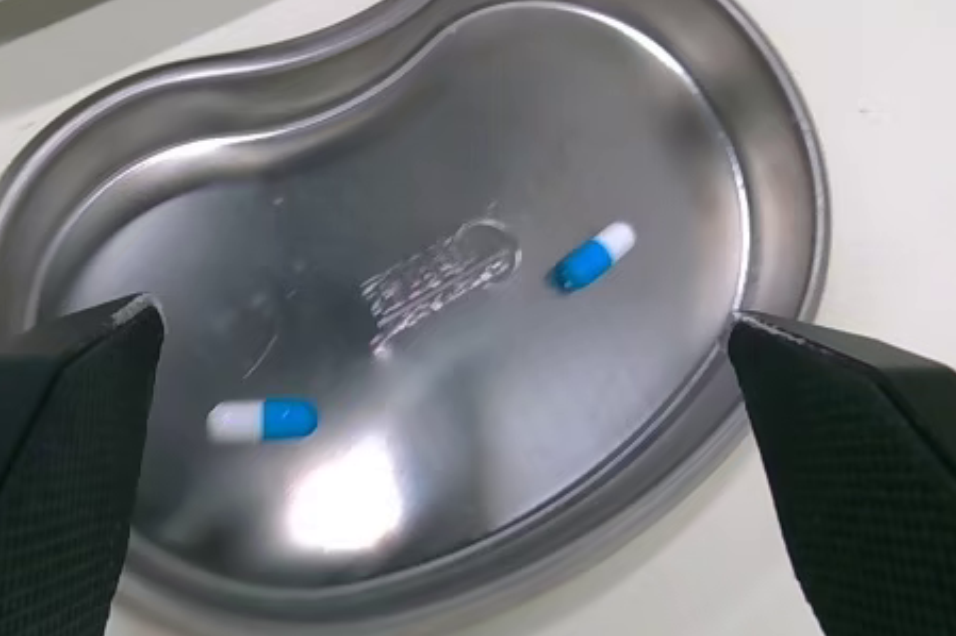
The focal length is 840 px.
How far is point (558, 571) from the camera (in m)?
0.15
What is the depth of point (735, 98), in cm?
18.8
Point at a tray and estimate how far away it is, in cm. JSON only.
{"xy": [345, 207], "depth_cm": 18.3}
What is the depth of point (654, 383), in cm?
18.2
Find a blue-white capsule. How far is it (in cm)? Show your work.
Position in the image: (237, 420)
Edge pixels: (207, 422), (316, 422)
Apparent size = 316 - 207 = 109 px
True size ≈ 2.2 cm
Distance = focal length × true size / apparent size = 840 × 2.2 / 109 = 17.0 cm
